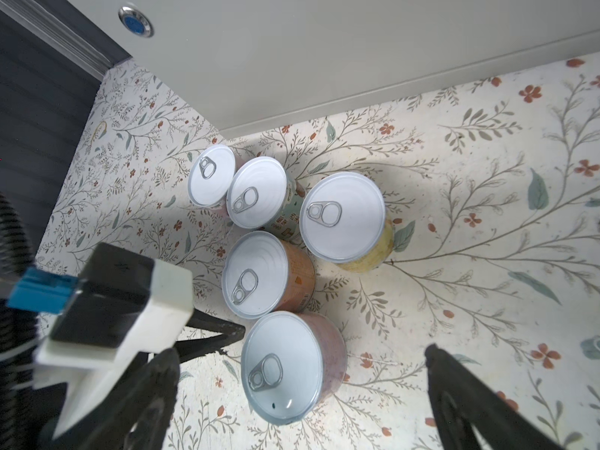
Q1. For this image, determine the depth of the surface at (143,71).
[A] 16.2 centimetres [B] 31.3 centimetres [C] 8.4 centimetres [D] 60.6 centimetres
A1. [D] 60.6 centimetres

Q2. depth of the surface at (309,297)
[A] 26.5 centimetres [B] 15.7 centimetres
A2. [A] 26.5 centimetres

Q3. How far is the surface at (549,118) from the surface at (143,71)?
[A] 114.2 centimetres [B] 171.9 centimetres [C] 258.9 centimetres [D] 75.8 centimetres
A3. [D] 75.8 centimetres

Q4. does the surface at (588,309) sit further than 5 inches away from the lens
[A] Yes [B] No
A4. [A] Yes

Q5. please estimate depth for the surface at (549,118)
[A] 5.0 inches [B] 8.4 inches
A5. [B] 8.4 inches

